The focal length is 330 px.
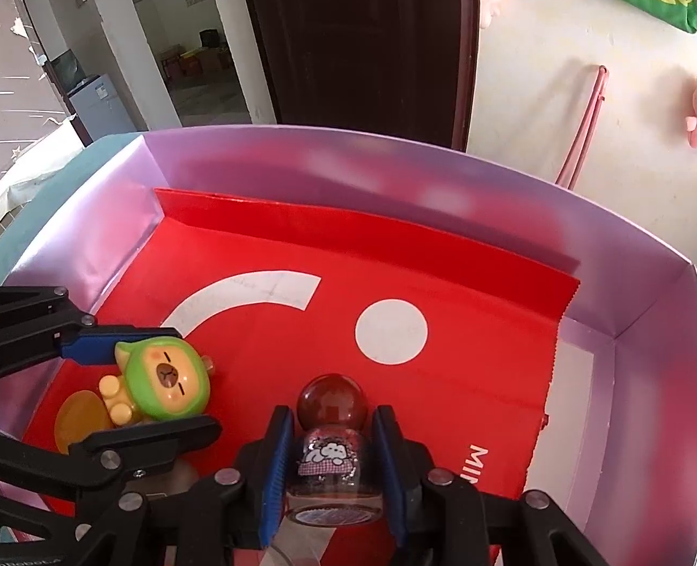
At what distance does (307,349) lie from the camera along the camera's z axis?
0.144 meters

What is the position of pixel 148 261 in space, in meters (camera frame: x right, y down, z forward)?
(-0.132, -0.019, 0.190)

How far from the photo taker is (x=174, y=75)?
3256mm

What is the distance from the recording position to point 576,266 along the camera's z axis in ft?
0.388

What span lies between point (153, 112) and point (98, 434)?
240.0 cm

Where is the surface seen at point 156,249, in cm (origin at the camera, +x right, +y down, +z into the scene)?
(-12.8, -2.7, 19.5)

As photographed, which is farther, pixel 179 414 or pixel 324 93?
pixel 324 93

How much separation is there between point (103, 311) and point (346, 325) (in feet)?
0.523

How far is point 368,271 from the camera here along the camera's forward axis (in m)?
0.161

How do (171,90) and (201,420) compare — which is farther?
(171,90)

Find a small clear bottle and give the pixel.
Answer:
(333, 469)

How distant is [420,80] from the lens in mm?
684

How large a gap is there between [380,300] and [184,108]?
337.0 cm

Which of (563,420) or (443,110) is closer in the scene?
(563,420)

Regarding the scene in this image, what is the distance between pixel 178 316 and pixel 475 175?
6.27 inches

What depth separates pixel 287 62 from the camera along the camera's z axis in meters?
0.946

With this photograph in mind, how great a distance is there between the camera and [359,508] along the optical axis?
84 millimetres

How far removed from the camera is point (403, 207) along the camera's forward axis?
14.2 cm
